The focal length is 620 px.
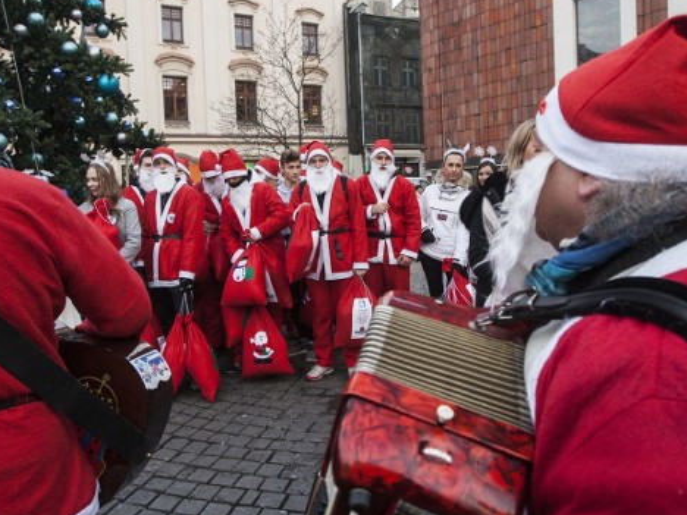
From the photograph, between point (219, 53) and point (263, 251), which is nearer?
point (263, 251)

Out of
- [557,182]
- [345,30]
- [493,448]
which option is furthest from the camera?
[345,30]

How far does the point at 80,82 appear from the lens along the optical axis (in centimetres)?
618

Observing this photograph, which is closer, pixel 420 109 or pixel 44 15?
pixel 44 15

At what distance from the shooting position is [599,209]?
113 cm

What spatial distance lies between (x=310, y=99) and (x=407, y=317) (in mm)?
36498

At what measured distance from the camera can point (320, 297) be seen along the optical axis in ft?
20.4

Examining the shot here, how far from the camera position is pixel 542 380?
38.2 inches

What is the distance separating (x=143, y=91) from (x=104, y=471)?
31141mm

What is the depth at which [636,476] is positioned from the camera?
0.78 metres

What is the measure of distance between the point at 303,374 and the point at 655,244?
5.34m

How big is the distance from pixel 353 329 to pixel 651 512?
5087 millimetres

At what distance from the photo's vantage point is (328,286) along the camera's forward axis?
245 inches

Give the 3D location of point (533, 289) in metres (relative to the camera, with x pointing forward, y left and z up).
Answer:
(1.23, -0.37, -0.06)

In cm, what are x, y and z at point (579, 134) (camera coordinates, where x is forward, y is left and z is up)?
(114, -43, 23)

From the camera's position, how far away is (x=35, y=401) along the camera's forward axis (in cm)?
158

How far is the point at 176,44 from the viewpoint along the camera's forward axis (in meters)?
31.0

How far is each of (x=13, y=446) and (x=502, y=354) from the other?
1183mm

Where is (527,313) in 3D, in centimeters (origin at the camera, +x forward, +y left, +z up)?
(112, -33, -10)

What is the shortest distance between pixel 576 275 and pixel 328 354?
5.12 meters

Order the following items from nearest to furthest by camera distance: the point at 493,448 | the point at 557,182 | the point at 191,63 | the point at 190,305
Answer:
1. the point at 493,448
2. the point at 557,182
3. the point at 190,305
4. the point at 191,63

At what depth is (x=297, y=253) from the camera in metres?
6.11

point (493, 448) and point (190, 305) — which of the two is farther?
point (190, 305)
